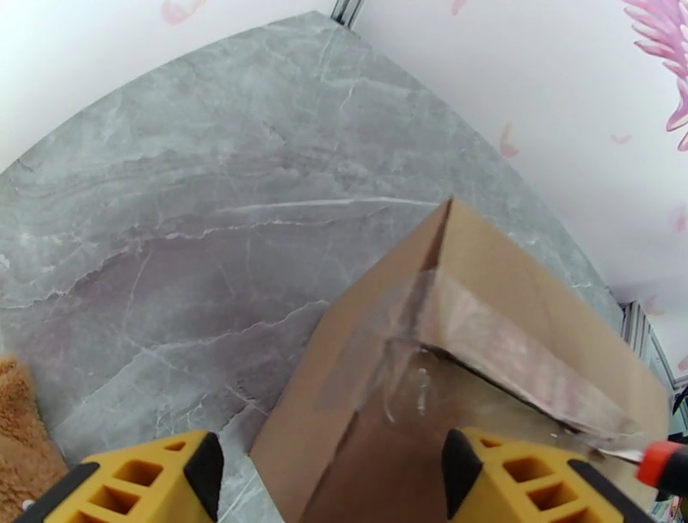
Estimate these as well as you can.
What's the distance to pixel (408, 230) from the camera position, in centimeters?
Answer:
Maybe 33.9 centimeters.
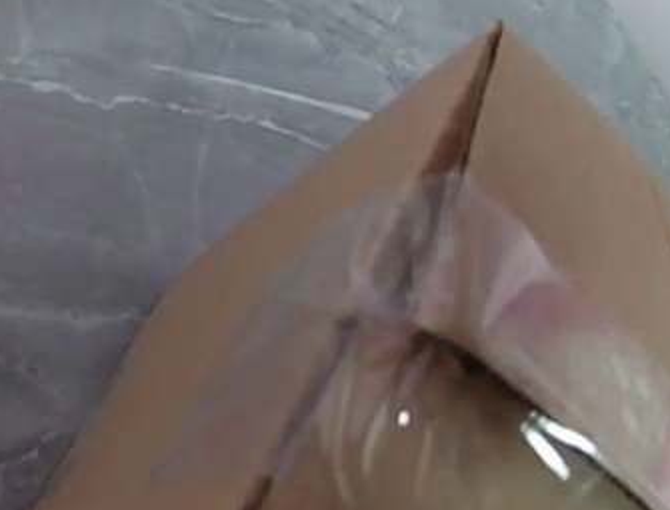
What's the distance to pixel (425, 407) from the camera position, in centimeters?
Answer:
Maybe 11.1 centimeters.
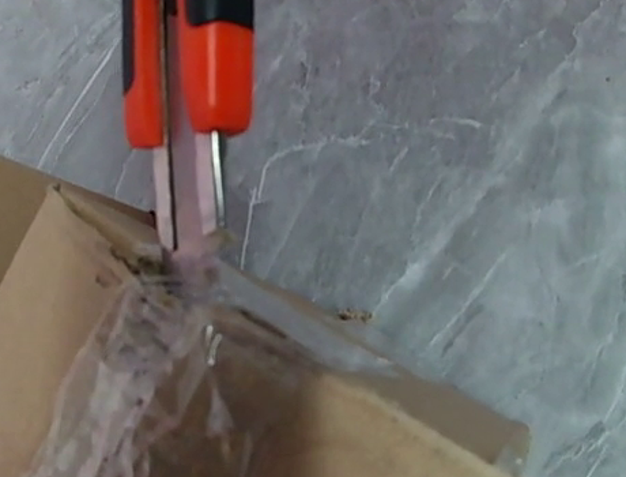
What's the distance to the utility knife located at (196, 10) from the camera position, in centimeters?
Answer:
Maybe 9.6 centimeters.
